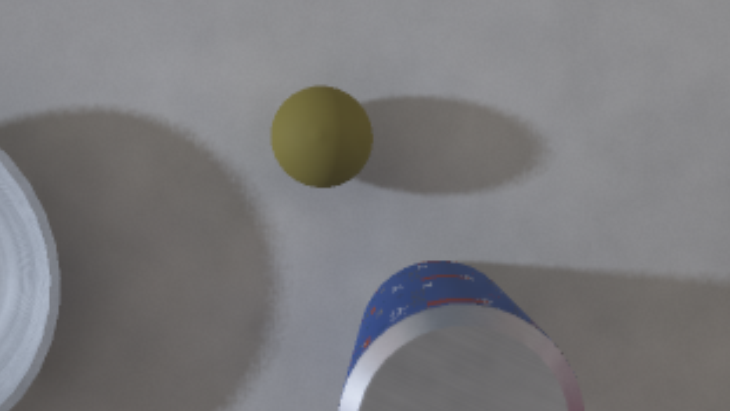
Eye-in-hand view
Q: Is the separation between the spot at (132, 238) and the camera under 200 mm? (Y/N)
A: N
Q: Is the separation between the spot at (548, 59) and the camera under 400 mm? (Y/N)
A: Y
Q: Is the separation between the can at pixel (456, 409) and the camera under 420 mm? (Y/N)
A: Y
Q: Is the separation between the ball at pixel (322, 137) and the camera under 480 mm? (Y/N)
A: Y
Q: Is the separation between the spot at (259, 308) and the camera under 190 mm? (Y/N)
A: N
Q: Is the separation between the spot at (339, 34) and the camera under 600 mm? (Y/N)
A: Y
